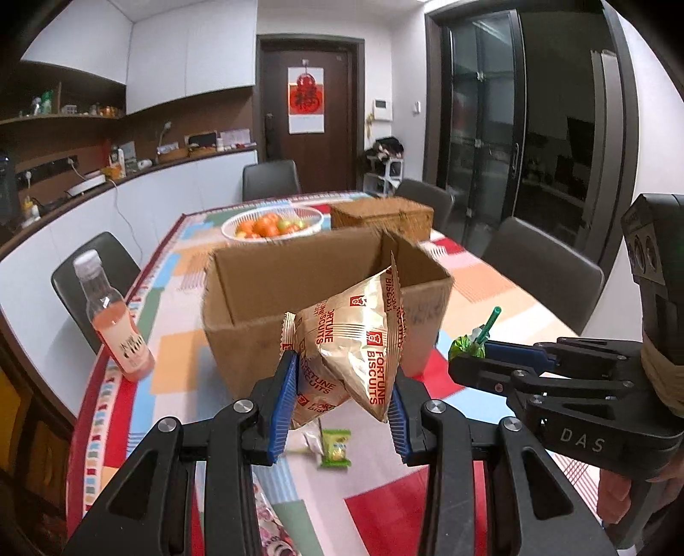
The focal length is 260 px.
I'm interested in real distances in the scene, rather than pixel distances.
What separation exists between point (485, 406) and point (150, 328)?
550 millimetres

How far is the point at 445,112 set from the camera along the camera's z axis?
151.6 centimetres

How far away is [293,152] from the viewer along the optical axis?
217.9 cm

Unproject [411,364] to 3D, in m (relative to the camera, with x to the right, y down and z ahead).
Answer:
(0.087, 0.088, 0.298)

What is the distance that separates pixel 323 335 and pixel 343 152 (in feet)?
8.588

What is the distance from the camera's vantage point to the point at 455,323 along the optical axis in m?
0.411

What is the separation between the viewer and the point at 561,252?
1.612 feet

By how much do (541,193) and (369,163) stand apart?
217.7 centimetres

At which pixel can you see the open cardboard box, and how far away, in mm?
[264, 338], 197 mm

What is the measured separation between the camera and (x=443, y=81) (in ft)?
4.569

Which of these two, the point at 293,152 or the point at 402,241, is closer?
the point at 402,241

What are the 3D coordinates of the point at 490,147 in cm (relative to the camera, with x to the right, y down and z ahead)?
(96.2, -90.7, 128.1)

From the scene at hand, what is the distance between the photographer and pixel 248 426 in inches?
2.86

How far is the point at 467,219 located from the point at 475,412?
174.0 centimetres

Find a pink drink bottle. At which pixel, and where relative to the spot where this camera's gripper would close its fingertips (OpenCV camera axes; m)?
(114,320), offset (-0.291, 0.004, 0.117)

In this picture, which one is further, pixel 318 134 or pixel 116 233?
pixel 318 134

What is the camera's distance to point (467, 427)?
6.5 cm

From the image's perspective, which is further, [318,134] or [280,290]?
[318,134]

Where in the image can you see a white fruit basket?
(273, 223)

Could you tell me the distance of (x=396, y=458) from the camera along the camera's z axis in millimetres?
230
